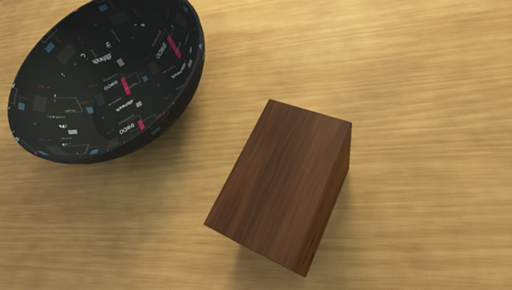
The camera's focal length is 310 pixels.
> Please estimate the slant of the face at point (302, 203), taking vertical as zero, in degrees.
Approximately 90 deg.
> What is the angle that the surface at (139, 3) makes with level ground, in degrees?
Approximately 68 deg.
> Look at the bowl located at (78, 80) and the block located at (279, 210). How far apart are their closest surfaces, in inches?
Approximately 3.2 inches.
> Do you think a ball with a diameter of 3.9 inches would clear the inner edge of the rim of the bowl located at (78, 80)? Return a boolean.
True
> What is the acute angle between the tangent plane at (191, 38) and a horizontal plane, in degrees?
Approximately 51 deg.
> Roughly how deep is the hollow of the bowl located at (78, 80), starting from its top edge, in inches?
Approximately 2.3 inches.
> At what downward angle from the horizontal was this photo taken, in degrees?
Approximately 61 deg.
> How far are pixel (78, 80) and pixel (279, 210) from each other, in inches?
Approximately 12.1 inches.
